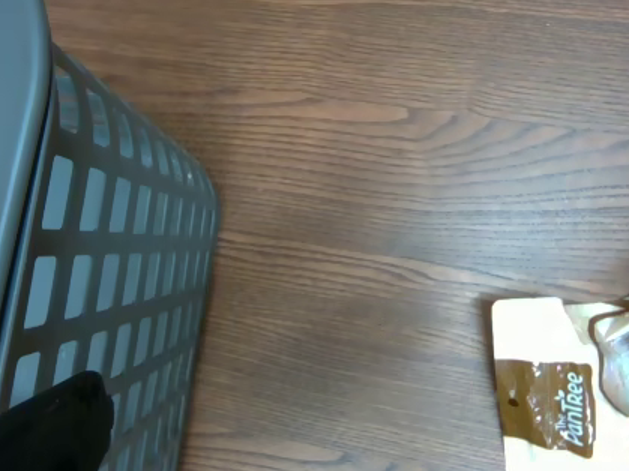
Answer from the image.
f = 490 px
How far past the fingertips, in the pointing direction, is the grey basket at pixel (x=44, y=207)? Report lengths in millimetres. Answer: Roughly 82mm ahead of the tips.
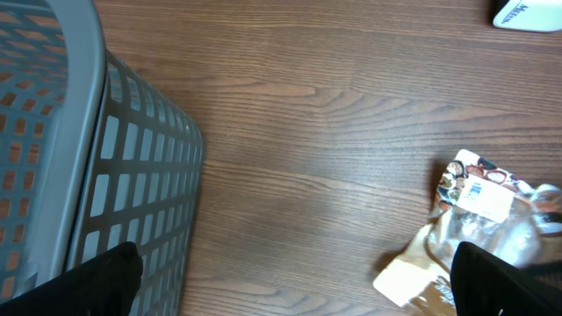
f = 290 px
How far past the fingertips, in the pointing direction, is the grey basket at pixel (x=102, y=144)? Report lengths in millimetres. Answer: Roughly 79mm ahead of the tips.
